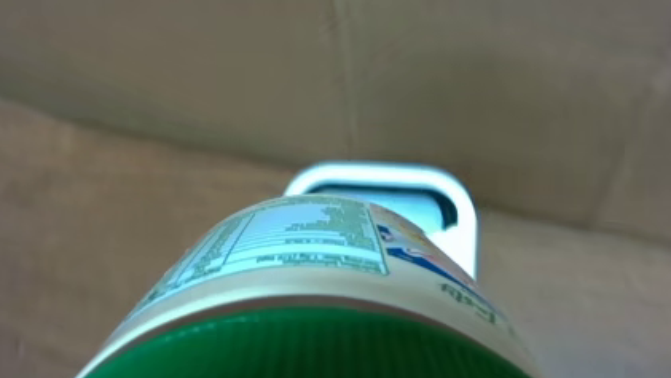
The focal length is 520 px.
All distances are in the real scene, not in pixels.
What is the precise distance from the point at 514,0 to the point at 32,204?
35.0cm

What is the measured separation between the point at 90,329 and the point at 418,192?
218mm

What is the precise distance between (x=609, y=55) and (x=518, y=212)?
12.1 cm

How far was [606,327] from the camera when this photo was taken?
0.27 meters

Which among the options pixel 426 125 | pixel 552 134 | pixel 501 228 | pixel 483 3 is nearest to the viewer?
pixel 483 3

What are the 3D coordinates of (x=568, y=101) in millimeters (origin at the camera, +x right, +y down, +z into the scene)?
(107, -40, 243)

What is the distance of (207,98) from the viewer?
338 mm

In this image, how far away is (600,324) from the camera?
10.78 inches

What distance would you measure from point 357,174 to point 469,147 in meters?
0.08

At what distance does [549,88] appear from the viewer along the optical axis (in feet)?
0.79

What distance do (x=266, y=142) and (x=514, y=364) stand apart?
11.45 inches

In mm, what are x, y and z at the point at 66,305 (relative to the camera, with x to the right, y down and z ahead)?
(-171, 74, 318)

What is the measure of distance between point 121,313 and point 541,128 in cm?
26.1

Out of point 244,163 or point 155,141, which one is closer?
point 244,163

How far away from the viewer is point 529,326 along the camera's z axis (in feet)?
0.91

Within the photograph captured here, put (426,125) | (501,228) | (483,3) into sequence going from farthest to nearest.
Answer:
1. (501,228)
2. (426,125)
3. (483,3)

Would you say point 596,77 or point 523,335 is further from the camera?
point 523,335

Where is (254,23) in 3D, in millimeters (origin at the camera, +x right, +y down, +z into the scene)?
(-43, -88, 274)

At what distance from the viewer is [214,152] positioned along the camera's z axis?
1.252ft

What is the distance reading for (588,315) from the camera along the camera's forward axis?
0.28 meters

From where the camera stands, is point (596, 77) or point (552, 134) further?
point (552, 134)

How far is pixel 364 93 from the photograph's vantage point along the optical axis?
28.4 centimetres

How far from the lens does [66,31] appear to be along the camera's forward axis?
13.52 inches
